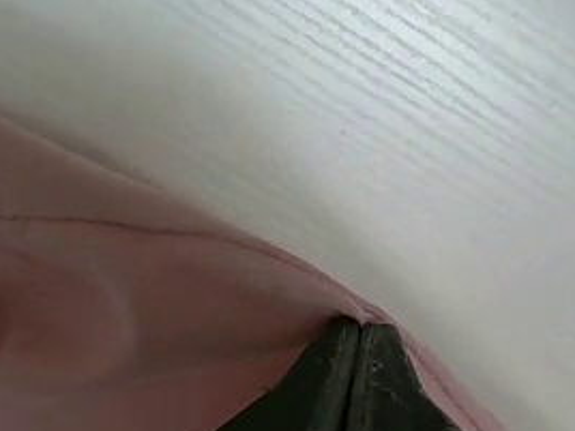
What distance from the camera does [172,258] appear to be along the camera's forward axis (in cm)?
22.2

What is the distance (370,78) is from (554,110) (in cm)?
5.8

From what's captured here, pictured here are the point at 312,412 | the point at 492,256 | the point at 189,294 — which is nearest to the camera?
the point at 312,412

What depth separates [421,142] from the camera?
0.246 meters

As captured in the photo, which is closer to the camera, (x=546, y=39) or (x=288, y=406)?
(x=288, y=406)

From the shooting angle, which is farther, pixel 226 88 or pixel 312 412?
pixel 226 88

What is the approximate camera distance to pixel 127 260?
22.2 cm

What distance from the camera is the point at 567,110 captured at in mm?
249

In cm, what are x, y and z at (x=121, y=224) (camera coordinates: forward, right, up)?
(22.2, -4.2, -0.2)

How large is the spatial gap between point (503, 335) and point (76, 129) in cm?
14.2

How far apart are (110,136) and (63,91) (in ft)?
0.054

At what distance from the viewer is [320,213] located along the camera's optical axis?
9.74 inches

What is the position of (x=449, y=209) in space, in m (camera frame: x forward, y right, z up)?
(0.252, 0.049, 0.002)

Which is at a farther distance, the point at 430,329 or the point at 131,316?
the point at 430,329

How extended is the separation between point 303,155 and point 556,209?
0.268ft

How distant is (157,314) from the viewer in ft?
0.734

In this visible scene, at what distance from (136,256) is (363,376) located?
4.71 inches

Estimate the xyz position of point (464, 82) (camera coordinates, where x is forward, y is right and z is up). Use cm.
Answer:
(24.4, 5.2, 3.9)

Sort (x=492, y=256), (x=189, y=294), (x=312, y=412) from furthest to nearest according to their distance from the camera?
(x=492, y=256)
(x=189, y=294)
(x=312, y=412)

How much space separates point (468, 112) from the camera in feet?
0.807

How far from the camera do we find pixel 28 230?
0.221 m

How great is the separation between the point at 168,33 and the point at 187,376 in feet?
0.300

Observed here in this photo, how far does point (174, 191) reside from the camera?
240mm
